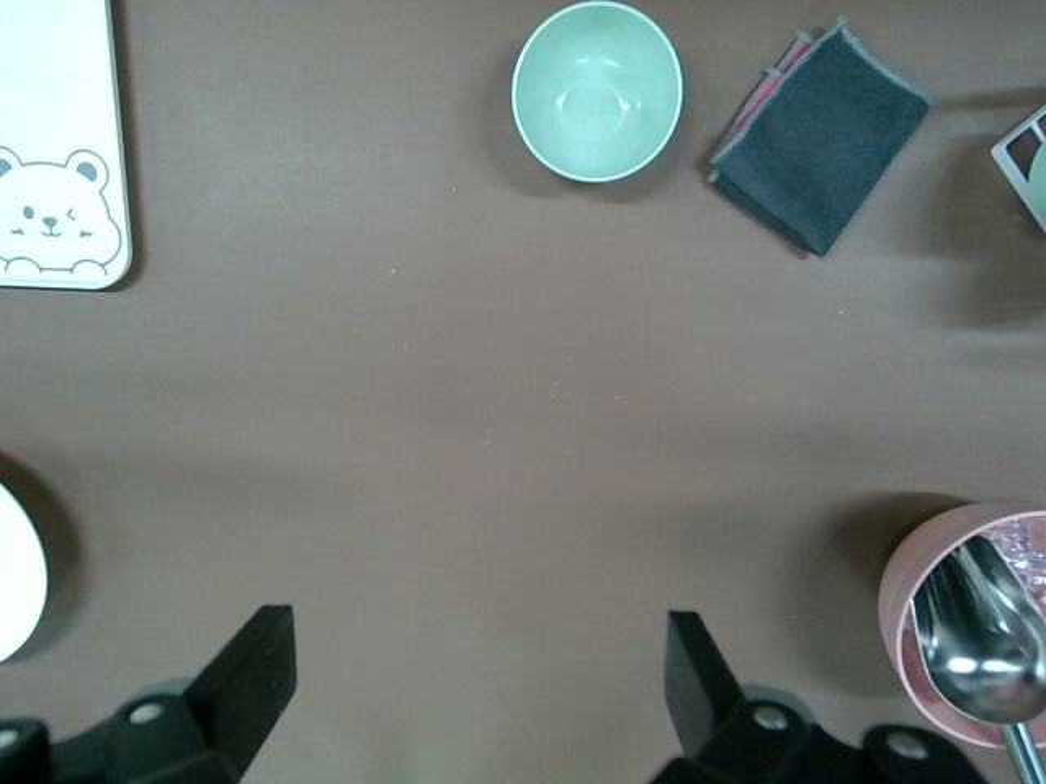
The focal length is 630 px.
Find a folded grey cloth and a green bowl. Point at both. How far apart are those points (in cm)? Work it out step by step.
Folded grey cloth: at (816, 136), depth: about 48.3 cm
Green bowl: at (595, 92), depth: about 48.7 cm
Offset across the image: about 17.3 cm
Depth offset = 48.7 - 48.3 = 0.4 cm
Total distance = sqrt(offset across the image^2 + depth offset^2) = sqrt(17.3^2 + 0.4^2) = 17.3 cm
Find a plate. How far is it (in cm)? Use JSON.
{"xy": [13, 572], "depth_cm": 56.3}
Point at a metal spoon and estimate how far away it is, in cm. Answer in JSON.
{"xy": [978, 645], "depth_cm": 50.1}
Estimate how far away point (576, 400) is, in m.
0.542
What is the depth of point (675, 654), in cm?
13.7
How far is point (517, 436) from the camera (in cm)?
54.9
